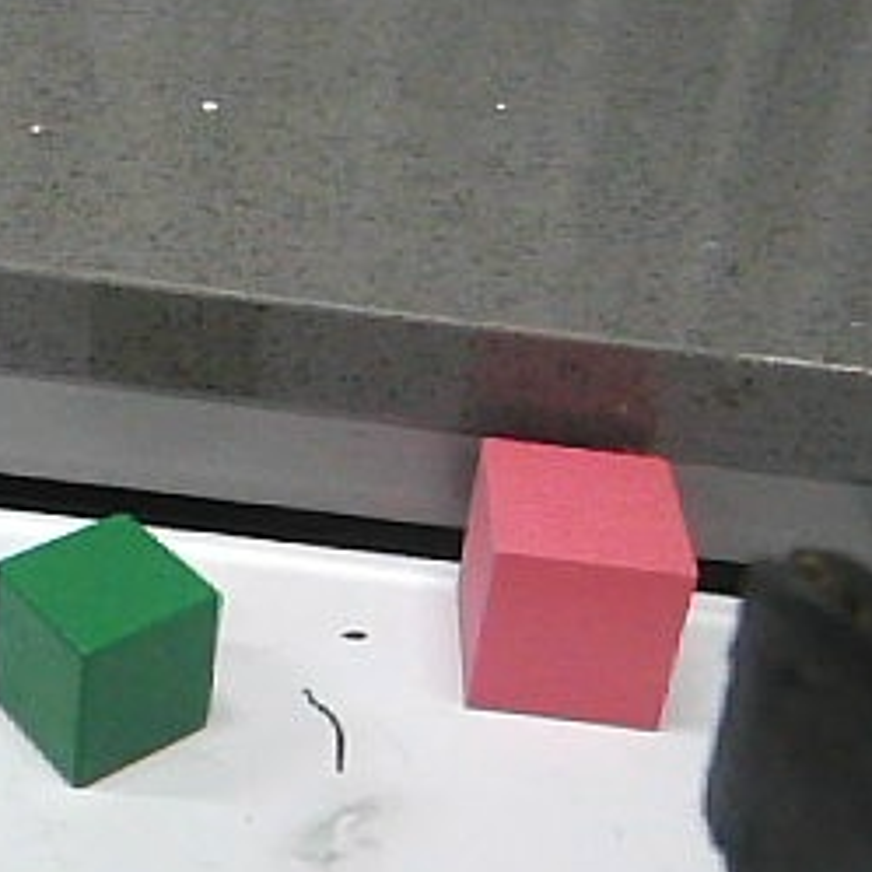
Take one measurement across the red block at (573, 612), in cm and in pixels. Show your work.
True span: about 8.2 cm
Edge pixels: (560, 717), (593, 453)
Apparent span = sqrt((593 - 560)^2 + (717 - 453)^2) = 266 px
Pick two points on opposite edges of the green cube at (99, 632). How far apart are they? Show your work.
True span: about 6.6 cm
Edge pixels: (54, 541), (157, 748)
Apparent span = sqrt((157 - 54)^2 + (748 - 541)^2) = 231 px
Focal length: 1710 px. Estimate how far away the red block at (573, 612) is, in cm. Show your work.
Distance = focal length * true span / apparent span = 1710 * 8.2 / 266 = 52.7 cm
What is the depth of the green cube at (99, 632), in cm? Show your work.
Distance = focal length * true span / apparent span = 1710 * 6.6 / 231 = 48.9 cm
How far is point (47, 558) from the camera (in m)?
0.497
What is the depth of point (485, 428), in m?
0.569
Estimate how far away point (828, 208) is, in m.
0.656
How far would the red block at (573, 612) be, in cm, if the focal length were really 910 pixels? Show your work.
Distance = focal length * true span / apparent span = 910 * 8.2 / 266 = 28.1 cm
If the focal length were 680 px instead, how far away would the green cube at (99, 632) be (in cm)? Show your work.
Distance = focal length * true span / apparent span = 680 * 6.6 / 231 = 19.4 cm
